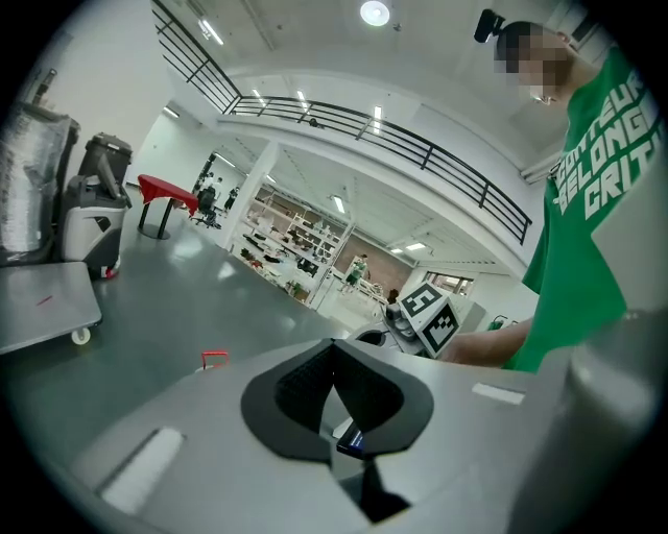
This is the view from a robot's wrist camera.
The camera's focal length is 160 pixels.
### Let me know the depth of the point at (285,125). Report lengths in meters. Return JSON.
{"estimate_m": 2.352}

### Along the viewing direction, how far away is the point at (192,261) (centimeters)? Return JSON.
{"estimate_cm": 184.3}

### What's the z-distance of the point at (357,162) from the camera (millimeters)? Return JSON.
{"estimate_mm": 2241}

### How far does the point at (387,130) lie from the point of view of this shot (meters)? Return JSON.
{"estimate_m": 2.328}

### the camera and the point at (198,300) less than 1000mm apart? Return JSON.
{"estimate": false}

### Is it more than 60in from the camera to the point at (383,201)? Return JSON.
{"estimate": true}

